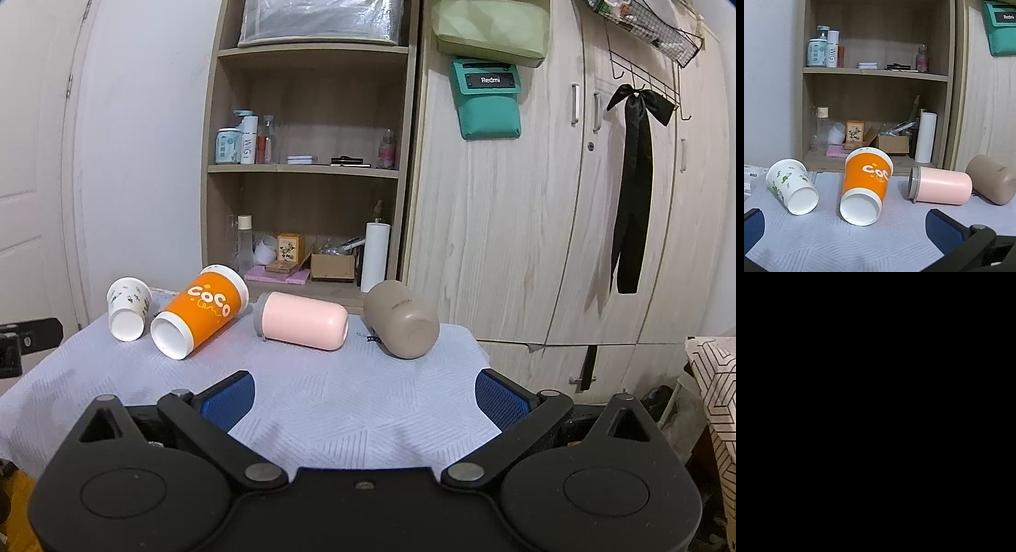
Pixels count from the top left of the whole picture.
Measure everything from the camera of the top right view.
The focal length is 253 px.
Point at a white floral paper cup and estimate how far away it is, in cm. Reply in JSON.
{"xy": [793, 189], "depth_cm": 36.9}
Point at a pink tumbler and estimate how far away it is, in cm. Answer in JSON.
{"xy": [941, 186], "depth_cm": 41.5}
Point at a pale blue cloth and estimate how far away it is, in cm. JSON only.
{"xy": [839, 248], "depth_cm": 31.5}
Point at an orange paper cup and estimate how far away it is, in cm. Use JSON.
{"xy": [864, 189], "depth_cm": 35.3}
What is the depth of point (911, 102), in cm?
102.3
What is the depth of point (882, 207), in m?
0.422
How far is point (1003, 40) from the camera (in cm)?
58.9
